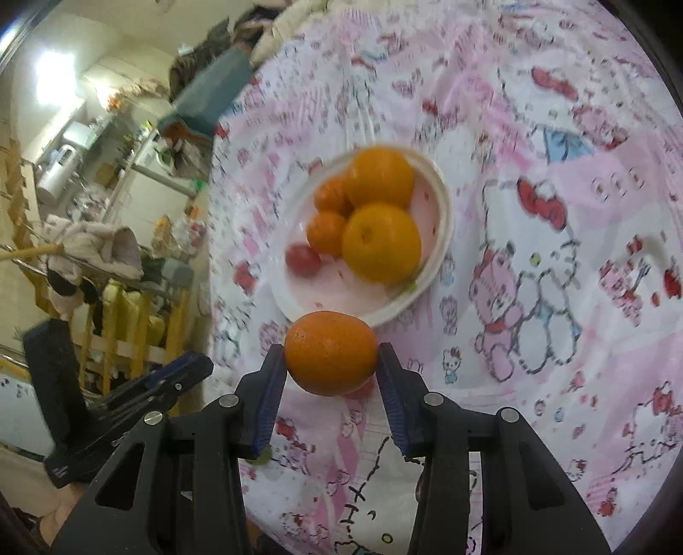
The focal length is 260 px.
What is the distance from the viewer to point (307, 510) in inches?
6.61

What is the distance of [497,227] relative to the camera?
0.502 ft

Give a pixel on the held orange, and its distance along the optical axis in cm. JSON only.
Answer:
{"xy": [331, 351], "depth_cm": 10.2}

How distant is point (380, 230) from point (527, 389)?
14.6 cm

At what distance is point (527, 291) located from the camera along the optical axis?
0.133 m

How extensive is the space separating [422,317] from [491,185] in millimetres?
115

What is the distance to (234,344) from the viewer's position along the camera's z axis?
29.5 centimetres

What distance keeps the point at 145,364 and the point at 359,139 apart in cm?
172.3

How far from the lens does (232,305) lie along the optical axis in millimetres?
314

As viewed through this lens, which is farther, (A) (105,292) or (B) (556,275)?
(A) (105,292)

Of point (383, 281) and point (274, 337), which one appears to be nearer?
point (383, 281)

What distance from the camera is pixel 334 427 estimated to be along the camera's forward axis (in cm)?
20.3

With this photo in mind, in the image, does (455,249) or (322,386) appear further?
(455,249)

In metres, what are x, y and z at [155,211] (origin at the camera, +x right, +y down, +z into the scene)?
(-1.691, -0.703, 2.057)

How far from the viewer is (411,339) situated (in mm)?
189

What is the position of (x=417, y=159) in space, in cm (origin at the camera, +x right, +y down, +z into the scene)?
(7.8, -11.3, 21.0)

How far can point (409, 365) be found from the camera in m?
0.184

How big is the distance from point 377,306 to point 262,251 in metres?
0.181
